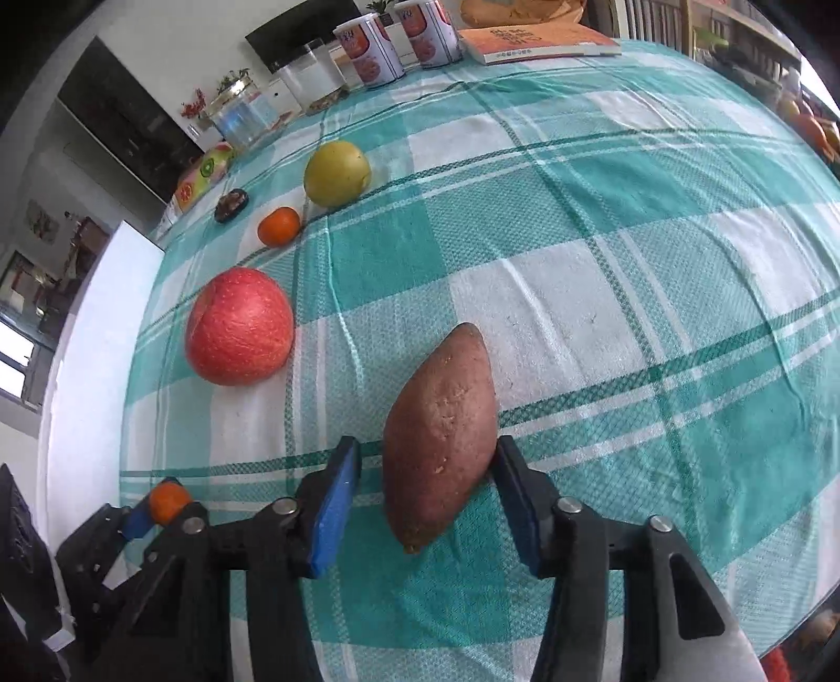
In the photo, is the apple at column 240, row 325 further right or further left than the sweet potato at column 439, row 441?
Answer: left
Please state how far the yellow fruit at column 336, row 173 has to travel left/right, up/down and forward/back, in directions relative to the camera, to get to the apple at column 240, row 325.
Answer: left 3.1cm, down 10.9cm, back 4.6cm
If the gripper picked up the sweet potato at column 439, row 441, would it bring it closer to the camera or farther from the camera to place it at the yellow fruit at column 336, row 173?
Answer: farther
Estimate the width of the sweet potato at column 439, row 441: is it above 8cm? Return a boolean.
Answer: false
